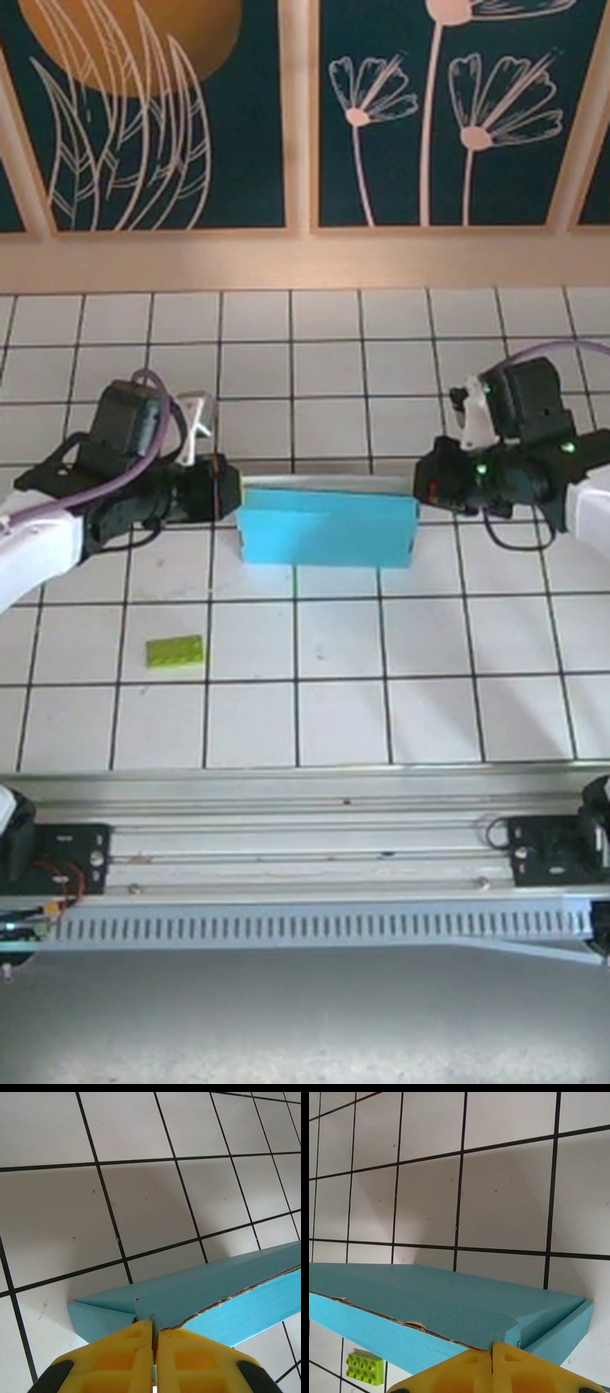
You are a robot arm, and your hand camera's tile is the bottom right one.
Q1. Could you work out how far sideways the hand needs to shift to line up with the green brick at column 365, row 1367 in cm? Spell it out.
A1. Sixteen centimetres left.

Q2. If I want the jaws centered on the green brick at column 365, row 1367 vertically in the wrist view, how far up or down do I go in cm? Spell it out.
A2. Twenty centimetres down.

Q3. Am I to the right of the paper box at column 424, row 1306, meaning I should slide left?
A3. Yes.

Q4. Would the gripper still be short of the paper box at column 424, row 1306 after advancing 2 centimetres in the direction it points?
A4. Yes.

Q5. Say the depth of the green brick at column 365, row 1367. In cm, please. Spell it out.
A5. Thirty-five centimetres.

